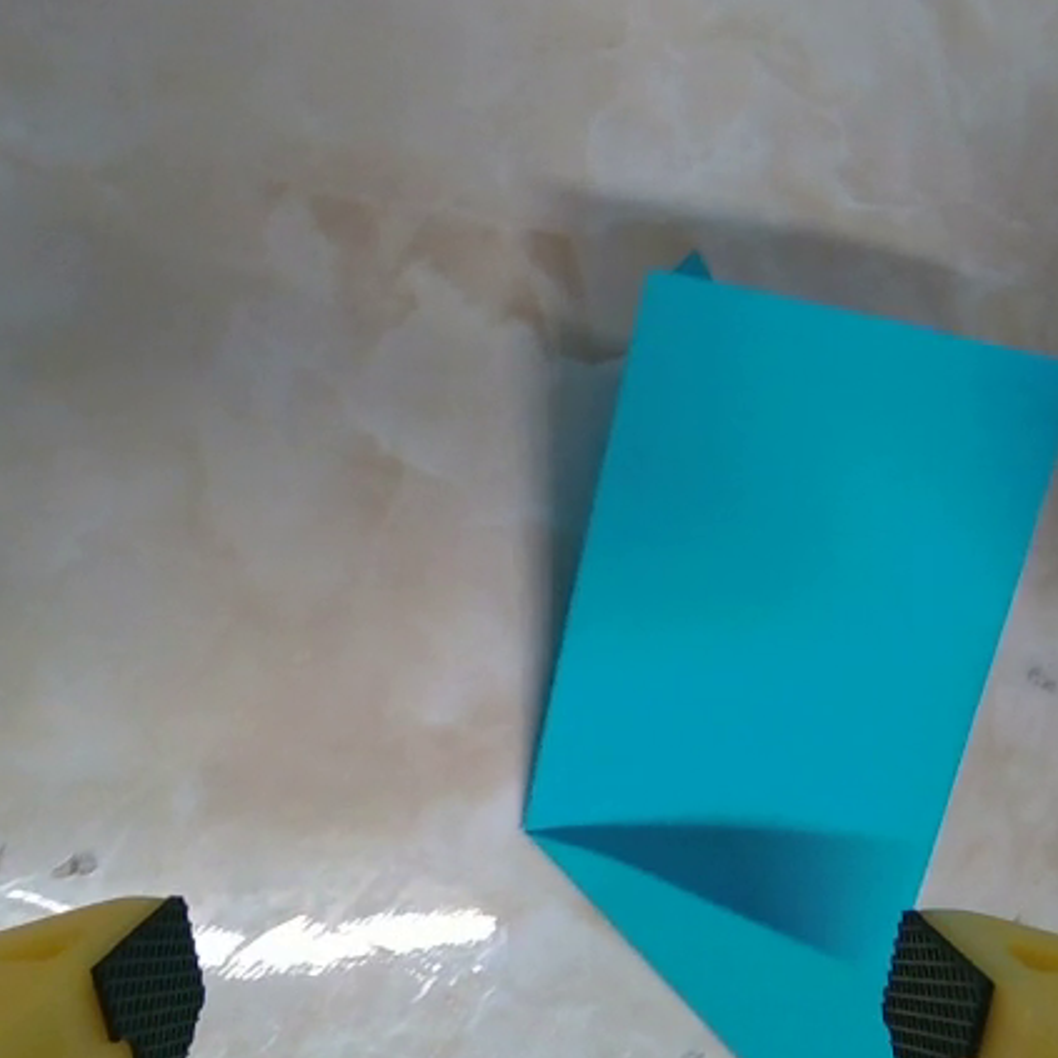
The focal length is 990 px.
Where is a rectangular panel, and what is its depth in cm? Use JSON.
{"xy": [791, 611], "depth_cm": 17.8}
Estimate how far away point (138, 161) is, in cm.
13.2
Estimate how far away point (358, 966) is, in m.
0.167
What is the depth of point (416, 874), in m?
0.171
